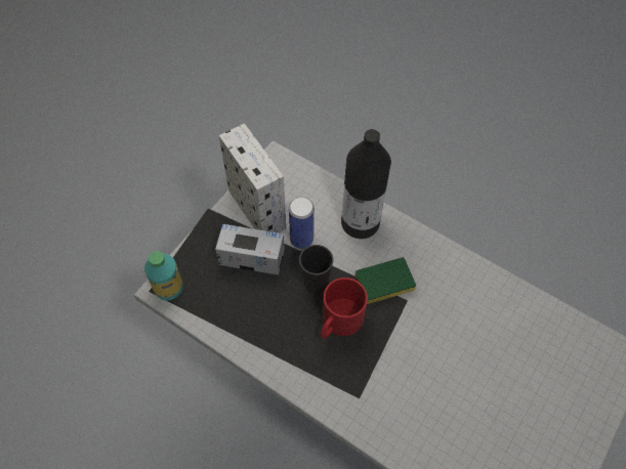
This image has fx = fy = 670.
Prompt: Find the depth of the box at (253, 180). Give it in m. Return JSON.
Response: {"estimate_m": 1.32}

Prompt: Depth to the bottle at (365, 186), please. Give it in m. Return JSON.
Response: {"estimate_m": 1.32}

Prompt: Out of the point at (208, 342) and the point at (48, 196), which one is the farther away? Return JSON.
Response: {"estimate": "point at (48, 196)"}

